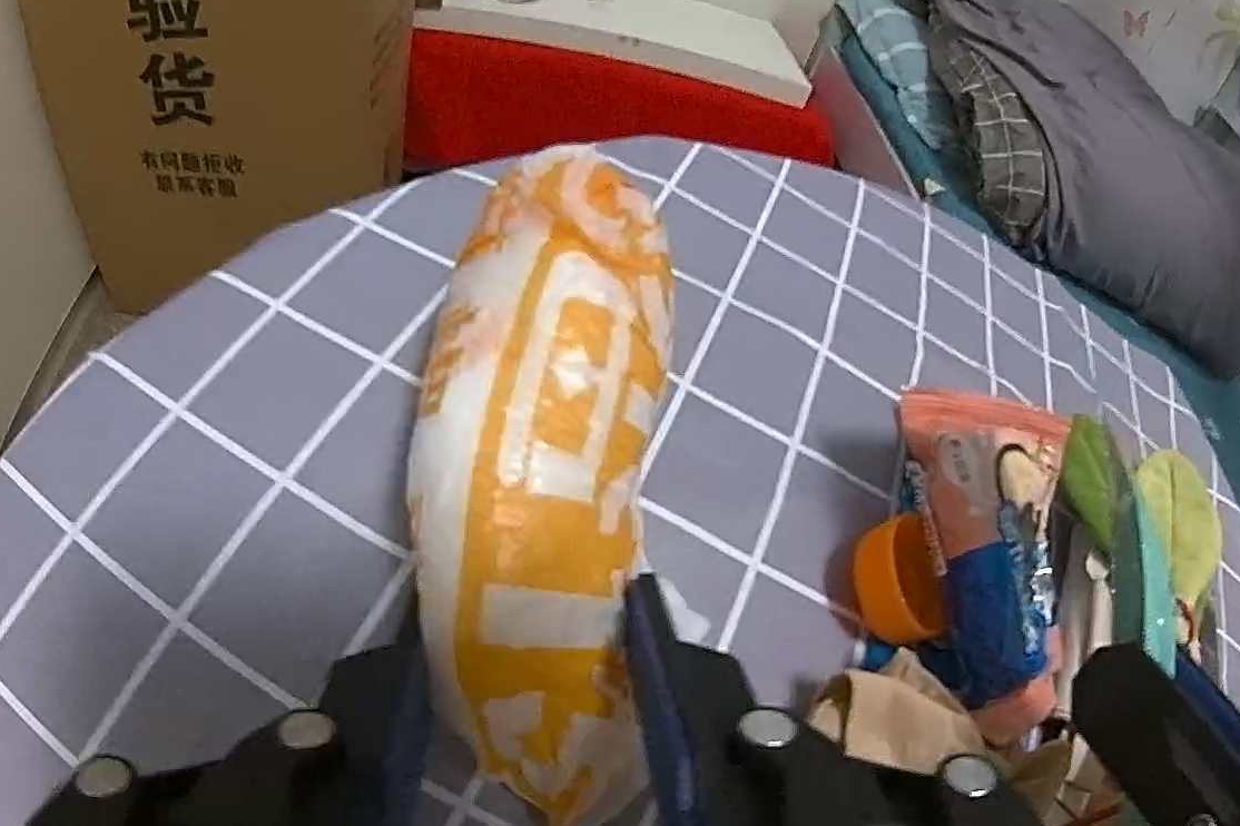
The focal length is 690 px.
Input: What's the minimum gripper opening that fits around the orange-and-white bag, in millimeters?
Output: 39 mm
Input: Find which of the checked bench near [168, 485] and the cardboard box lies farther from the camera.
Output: the cardboard box
